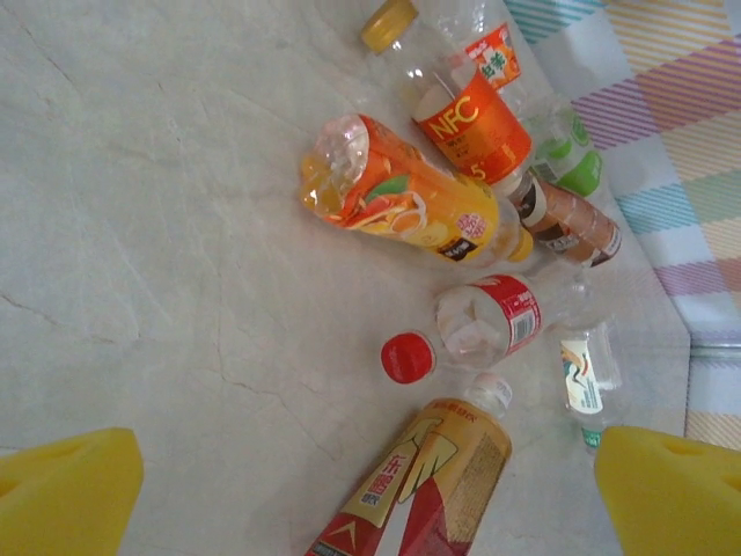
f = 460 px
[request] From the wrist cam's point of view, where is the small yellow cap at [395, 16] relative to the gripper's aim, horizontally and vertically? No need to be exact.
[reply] Right 1 inch, up 4 inches
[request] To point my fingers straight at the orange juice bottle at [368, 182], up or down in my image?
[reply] Up
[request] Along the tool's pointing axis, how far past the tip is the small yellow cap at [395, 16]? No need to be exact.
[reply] 11 inches
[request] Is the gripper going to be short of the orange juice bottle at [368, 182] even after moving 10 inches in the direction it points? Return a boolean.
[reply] False
